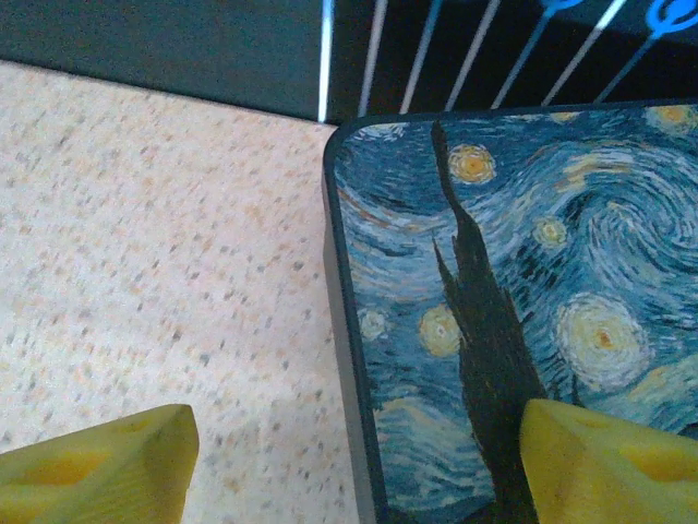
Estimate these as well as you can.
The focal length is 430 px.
| estimated 3D distance, the dark blue swirl-painted box @ <524, 272> to the dark back wall @ <164, 44> (metres) | 0.17 |
| range to the dark blue swirl-painted box @ <524, 272> (metres) | 0.10 |
| spatial distance the surface at <57, 338> to the surface at <28, 139> (metres) | 0.09 |
| direct distance the surface at <35, 110>–the surface at <200, 75> (metres) | 0.08 |
| spatial distance the surface at <52, 193> to the surface at <407, 90> (metres) | 0.16 |
| the dark back wall @ <164, 44> distance from lens (metres) | 0.18 |
| farther from lens, the surface at <28, 139> or the surface at <57, 338> | surface at <28, 139> |
